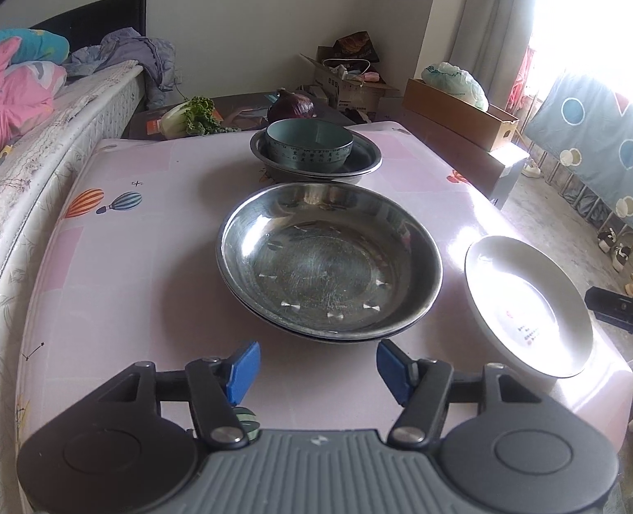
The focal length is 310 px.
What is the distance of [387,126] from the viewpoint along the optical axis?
2.052ft

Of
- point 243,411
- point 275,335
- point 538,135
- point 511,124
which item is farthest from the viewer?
point 538,135

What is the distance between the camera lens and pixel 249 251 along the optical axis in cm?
27.5

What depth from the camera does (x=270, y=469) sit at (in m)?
0.047

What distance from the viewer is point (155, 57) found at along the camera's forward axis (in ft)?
3.488

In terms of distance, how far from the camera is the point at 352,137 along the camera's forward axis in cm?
38.4

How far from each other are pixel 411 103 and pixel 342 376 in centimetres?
106.1

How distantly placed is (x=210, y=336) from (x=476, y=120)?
100.2 cm

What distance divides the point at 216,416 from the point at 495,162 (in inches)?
40.84

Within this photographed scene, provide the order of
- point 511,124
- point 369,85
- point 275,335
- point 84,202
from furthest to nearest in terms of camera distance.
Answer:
1. point 369,85
2. point 511,124
3. point 84,202
4. point 275,335

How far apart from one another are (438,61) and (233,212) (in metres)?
1.572

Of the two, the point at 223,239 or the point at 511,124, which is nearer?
the point at 223,239

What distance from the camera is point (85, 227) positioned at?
0.951 feet

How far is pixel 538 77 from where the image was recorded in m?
1.674

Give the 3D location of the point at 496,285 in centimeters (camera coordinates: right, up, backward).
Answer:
(20.1, -2.9, -29.9)

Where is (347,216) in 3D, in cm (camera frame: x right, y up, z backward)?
(3.4, 4.4, -32.8)

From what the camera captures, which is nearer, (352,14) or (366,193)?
(366,193)

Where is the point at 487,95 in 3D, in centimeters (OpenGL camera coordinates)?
(84.4, 81.5, -119.5)

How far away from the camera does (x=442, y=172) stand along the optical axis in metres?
0.475

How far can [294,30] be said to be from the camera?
145.3cm

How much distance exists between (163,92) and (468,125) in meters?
1.484

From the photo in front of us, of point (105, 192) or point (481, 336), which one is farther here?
point (105, 192)

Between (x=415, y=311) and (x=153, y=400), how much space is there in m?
0.195
